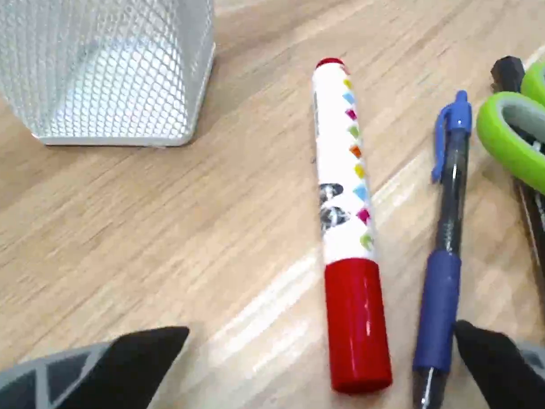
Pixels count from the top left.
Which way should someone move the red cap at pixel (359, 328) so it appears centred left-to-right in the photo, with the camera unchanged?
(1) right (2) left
(2) left
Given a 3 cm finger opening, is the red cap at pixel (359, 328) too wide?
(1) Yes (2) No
(2) No
